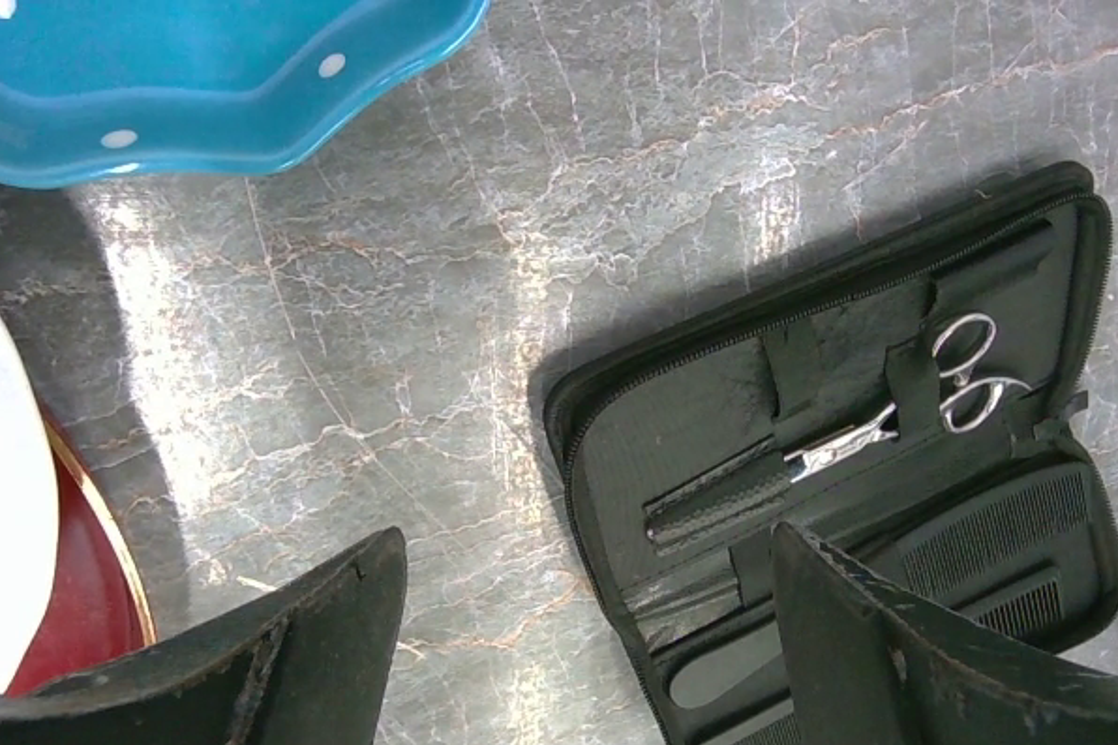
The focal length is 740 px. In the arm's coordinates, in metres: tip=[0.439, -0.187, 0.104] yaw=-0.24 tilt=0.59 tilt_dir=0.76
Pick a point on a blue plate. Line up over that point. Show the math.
Blue plate: at (100, 85)
Spot straight below the gripper: (489, 407)
Offset right in the picture ≈ -0.083 m
Offset up in the picture ≈ 0.088 m
Picture right, in the arm's axes = (cos(yaw), sin(yaw)) = (cos(-0.24), sin(-0.24)) = (0.971, -0.238)
Picture up, in the arm's axes = (-sin(yaw), cos(yaw)) = (0.238, 0.971)
Move = offset right · picture right + offset up · picture up = -0.083 · (0.971, -0.238) + 0.088 · (0.238, 0.971) = (-0.060, 0.105) m
Target = tip + move = (0.439, -0.187) + (-0.060, 0.105) = (0.379, -0.082) m
Length of the move = √((-0.060)² + 0.105²) = 0.121 m
Lined up already (within 0.02 m)? 0.121 ≥ 0.02, so no
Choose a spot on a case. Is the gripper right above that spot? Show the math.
Case: at (691, 436)
Spot straight below the gripper: (489, 407)
Offset right in the picture ≈ 0.066 m
Offset up in the picture ≈ -0.016 m
Picture right, in the arm's axes = (cos(yaw), sin(yaw)) = (cos(-0.24), sin(-0.24)) = (0.971, -0.238)
Picture up, in the arm's axes = (-sin(yaw), cos(yaw)) = (0.238, 0.971)
Move = offset right · picture right + offset up · picture up = 0.066 · (0.971, -0.238) + (-0.016) · (0.238, 0.971) = (0.060, -0.031) m
Target = tip + move = (0.439, -0.187) + (0.060, -0.031) = (0.499, -0.218) m
Length of the move = √(0.060² + (-0.031)²) = 0.068 m
Lined up (within 0.02 m)? 0.068 ≥ 0.02, so no
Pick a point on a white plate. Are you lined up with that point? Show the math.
White plate: at (19, 470)
Spot straight below the gripper: (489, 407)
Offset right in the picture ≈ -0.108 m
Offset up in the picture ≈ 0.014 m (measured in the arm's xy plane; from this camera angle, the point appears below the landing spot)
Picture right, in the arm's axes = (cos(yaw), sin(yaw)) = (cos(-0.24), sin(-0.24)) = (0.971, -0.238)
Picture up, in the arm's axes = (-sin(yaw), cos(yaw)) = (0.238, 0.971)
Move = offset right · picture right + offset up · picture up = -0.108 · (0.971, -0.238) + 0.014 · (0.238, 0.971) = (-0.102, 0.039) m
Target = tip + move = (0.439, -0.187) + (-0.102, 0.039) = (0.337, -0.148) m
Length of the move = √((-0.102)² + 0.039²) = 0.109 m
Lined up (within 0.02 m)? 0.109 ≥ 0.02, so no
